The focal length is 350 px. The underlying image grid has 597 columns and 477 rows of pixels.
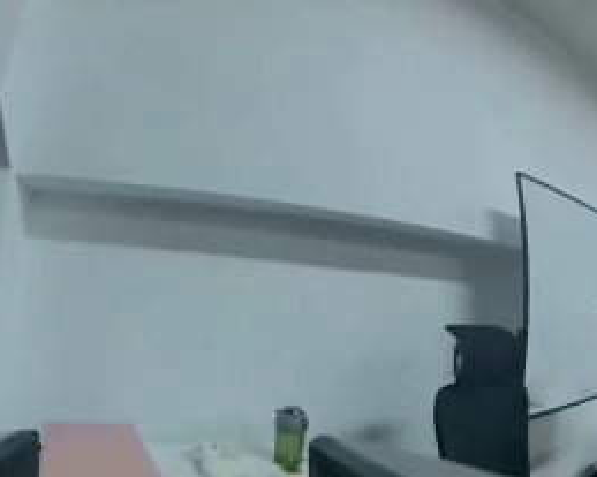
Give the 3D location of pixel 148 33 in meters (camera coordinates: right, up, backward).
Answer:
(-0.416, 0.647, -0.924)

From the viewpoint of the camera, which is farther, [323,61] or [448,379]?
[448,379]

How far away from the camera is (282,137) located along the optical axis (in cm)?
105.1

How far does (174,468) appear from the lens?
2.264 ft

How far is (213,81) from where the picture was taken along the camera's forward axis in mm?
986

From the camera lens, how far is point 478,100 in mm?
1555

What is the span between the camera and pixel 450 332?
953 millimetres

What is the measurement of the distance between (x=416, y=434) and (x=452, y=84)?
4.682 feet

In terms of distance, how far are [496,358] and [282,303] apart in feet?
2.16

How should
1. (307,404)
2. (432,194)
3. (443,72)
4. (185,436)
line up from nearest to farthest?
(185,436) < (307,404) < (432,194) < (443,72)

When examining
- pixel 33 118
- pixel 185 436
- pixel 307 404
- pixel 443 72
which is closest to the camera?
pixel 33 118

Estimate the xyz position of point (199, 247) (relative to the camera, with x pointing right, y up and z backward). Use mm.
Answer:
(-299, -26, -1037)

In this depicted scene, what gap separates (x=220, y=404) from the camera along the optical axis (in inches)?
38.64

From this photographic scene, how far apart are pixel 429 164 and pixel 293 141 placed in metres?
0.55

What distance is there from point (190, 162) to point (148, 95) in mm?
235

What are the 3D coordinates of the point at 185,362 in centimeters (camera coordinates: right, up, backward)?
(-32.2, -37.5, -95.7)

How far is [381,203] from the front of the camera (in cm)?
117.0

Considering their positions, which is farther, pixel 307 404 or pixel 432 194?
pixel 432 194

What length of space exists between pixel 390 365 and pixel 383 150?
756 millimetres

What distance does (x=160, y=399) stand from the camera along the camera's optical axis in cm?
90.2

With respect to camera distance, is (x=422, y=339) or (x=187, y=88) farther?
(x=422, y=339)

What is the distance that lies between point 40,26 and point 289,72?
77.8 centimetres

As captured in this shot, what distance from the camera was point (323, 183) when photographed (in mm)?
1085
